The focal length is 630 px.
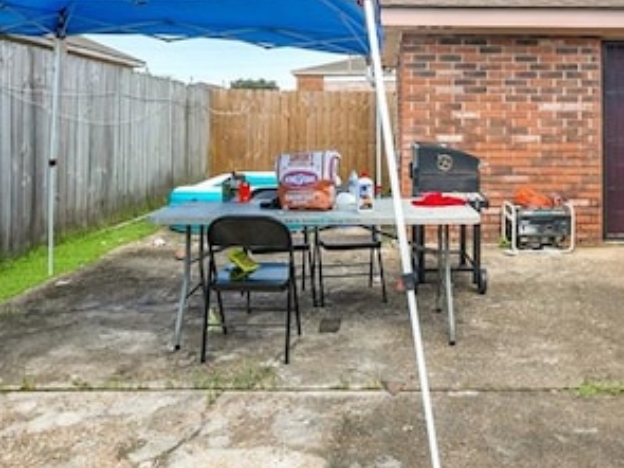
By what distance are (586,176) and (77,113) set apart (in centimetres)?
629

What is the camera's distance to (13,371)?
156 inches

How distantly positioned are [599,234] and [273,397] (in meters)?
5.19

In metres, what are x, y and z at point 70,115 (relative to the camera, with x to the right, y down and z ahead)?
(-2.88, -1.49, 8.11)

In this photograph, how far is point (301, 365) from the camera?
384cm

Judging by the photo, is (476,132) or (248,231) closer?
(248,231)

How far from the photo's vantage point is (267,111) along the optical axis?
1236 cm

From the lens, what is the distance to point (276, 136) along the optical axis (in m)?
12.4

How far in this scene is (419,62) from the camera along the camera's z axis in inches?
278

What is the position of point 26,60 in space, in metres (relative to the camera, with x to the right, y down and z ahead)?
(-2.96, -1.87, 7.02)

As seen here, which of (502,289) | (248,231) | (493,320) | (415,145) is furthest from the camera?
(415,145)

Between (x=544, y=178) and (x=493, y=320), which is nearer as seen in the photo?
(x=493, y=320)

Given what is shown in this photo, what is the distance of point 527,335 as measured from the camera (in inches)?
164

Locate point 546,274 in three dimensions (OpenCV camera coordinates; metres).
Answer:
(2.23, 0.38, 5.80)

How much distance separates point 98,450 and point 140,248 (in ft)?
15.8

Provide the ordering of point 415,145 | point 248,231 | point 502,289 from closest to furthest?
point 248,231 → point 502,289 → point 415,145

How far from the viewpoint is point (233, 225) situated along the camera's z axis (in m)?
3.77

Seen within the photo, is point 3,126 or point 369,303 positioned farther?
point 3,126

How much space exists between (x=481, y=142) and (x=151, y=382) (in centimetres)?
478

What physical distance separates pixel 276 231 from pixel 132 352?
1231mm

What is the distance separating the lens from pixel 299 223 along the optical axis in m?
4.09

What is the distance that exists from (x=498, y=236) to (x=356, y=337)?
11.8ft

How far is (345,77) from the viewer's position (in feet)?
85.4
